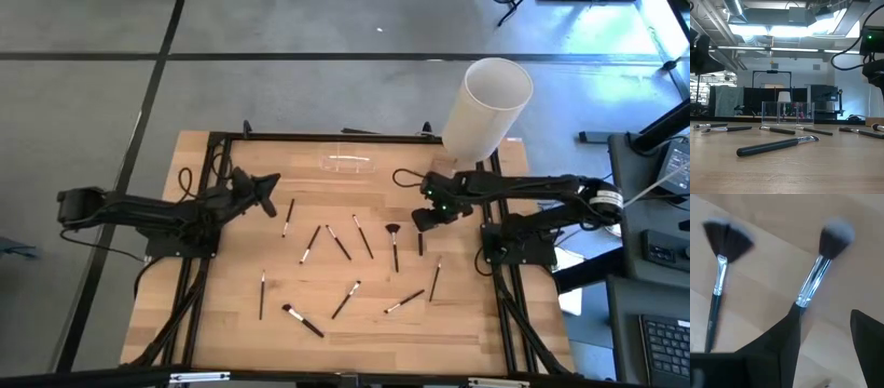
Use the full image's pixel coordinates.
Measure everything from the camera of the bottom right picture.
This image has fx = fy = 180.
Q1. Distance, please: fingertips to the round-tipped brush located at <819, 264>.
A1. About 5.5 cm.

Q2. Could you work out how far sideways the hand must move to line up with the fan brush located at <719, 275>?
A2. 10.4 cm to the left or so.

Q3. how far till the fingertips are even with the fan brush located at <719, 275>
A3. 7.6 cm from the fingertips.

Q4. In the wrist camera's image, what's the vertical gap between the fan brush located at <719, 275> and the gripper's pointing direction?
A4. Roughly 0.8 cm up.

